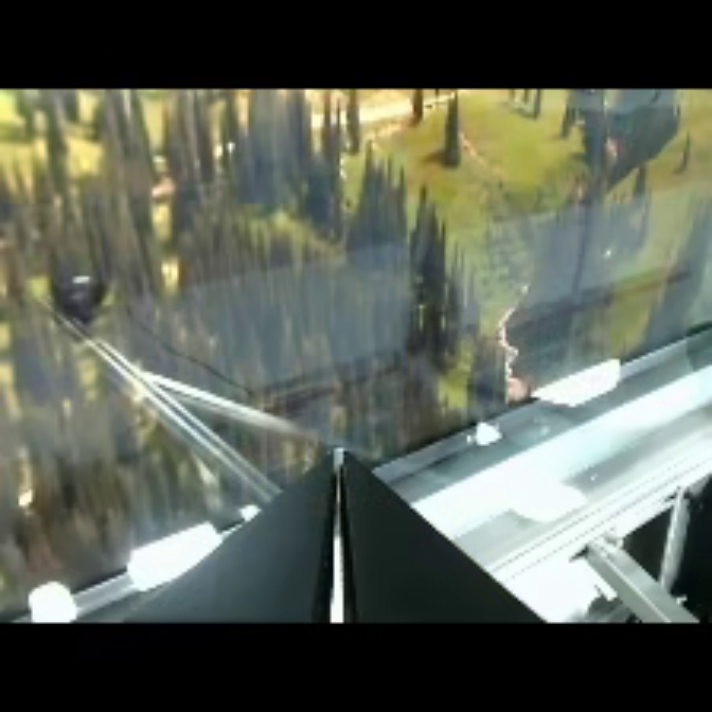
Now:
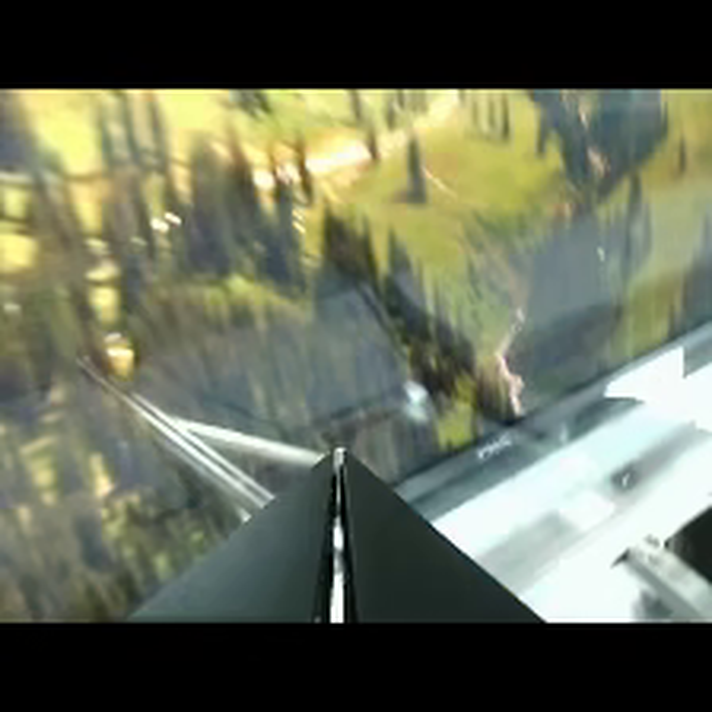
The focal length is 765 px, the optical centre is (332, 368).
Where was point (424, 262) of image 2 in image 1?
[448, 224]
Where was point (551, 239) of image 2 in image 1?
[561, 219]
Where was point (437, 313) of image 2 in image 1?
[452, 275]
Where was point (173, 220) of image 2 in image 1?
[231, 149]
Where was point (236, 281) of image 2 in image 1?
[281, 217]
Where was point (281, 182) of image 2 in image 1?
[331, 126]
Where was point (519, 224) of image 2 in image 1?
[536, 200]
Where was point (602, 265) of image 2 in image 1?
[601, 251]
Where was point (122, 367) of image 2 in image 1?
[169, 284]
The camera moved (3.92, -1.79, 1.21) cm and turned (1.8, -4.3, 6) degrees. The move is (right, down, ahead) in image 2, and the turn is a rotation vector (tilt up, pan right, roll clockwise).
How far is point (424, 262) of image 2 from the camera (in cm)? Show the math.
Match in image 1: (448, 224)
Lens distortion: small
Without the rotation = (448, 224) rotated by (-1.8, 4.3, -6) degrees = (492, 233)
Disparity in x = 492 - 424 = 68 px
Pixels from centre = 492 - 332 = 160 px
Depth = (focal length × move right - pixels from centre × move ahead) / disparity = (765 × 3.92 - 160 × 1.21) / 68 = (2998.8 - 193.6) / 68 = 2805.2 / 68 = 41.3 cm
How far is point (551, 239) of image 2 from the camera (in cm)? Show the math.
Match in image 1: (561, 219)
Lens distortion: small
Without the rotation = (561, 219) rotated by (-1.8, 4.3, -6) degrees = (607, 214)
Disparity in x = 607 - 551 = 56 px
Pixels from centre = 607 - 332 = 275 px
Depth = (focal length × move right - pixels from centre × move ahead) / disparity = (765 × 3.92 - 275 × 1.21) / 56 = (2998.8 - 332.75) / 56 = 2666.05 / 56 = 47.6 cm
